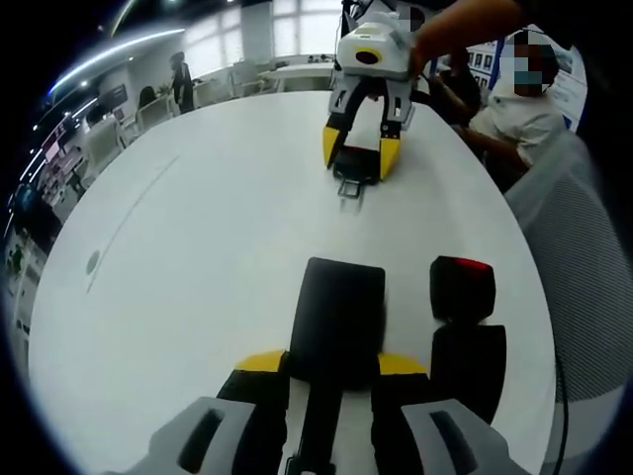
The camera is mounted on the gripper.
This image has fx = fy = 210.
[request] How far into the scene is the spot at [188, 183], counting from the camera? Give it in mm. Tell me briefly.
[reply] Maybe 240 mm.
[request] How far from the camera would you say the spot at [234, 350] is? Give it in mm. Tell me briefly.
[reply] Looks like 125 mm.
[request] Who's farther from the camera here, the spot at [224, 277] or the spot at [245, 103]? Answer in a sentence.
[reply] My answer is the spot at [245, 103].
